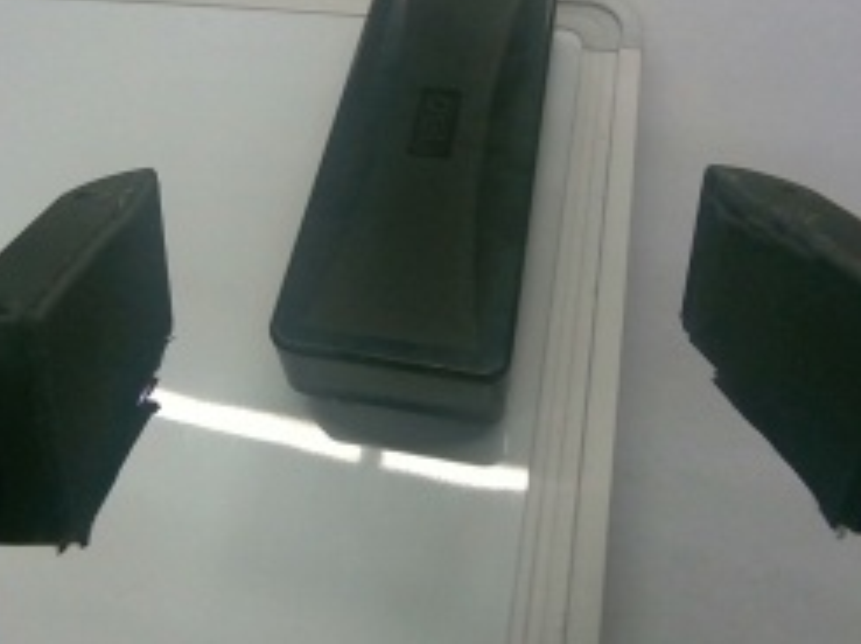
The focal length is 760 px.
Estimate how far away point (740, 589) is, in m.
0.15
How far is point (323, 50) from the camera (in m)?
0.24
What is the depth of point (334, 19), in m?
0.25
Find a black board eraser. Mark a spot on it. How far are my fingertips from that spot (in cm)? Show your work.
Where the fingertips would meet: at (433, 268), depth ≈ 11.2 cm
Black board eraser: at (397, 302), depth ≈ 15.7 cm
Ahead = object depth - fingertip depth = 15.7 - 11.2 = 4.5 cm
Right of the fingertips ≈ -0.4 cm
Down from the fingertips ≈ 1.0 cm
Distance = √(ahead² + right² + down²) = √(4.5² + (-0.4)² + 1.0²) = 4.6 cm
